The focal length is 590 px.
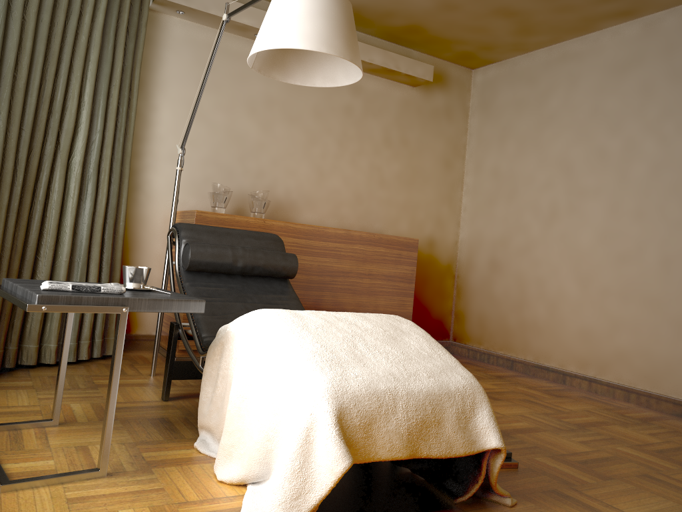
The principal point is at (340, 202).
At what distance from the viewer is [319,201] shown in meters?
4.40

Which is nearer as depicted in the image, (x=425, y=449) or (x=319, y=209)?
(x=425, y=449)

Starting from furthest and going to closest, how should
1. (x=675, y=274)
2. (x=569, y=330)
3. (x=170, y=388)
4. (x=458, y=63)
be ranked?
(x=458, y=63) > (x=569, y=330) > (x=675, y=274) > (x=170, y=388)

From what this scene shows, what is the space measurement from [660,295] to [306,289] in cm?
217

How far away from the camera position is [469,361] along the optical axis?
15.1ft

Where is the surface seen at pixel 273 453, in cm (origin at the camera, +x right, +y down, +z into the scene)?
(-20, 72, 170)

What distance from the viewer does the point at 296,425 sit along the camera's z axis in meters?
1.51

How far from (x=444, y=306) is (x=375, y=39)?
7.48 feet

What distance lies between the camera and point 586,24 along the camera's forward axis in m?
4.07

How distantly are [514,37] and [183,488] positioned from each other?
3.84 meters

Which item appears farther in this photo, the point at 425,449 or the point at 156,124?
the point at 156,124

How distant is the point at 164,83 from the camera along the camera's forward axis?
3.83 m

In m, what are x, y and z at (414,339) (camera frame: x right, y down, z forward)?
(0.24, 0.45, 1.95)

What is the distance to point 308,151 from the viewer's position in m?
4.36

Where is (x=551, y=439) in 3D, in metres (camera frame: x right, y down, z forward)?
(0.93, 1.04, 2.60)

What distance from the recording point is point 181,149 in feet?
10.3

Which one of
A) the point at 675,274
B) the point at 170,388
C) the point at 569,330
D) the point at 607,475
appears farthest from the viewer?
the point at 569,330

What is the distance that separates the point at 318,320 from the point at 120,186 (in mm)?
2025

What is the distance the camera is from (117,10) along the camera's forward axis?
130 inches

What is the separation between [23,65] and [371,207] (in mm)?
2665

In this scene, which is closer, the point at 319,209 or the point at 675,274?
the point at 675,274

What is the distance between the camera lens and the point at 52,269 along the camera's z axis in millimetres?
3041

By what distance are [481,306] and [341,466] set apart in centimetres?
354
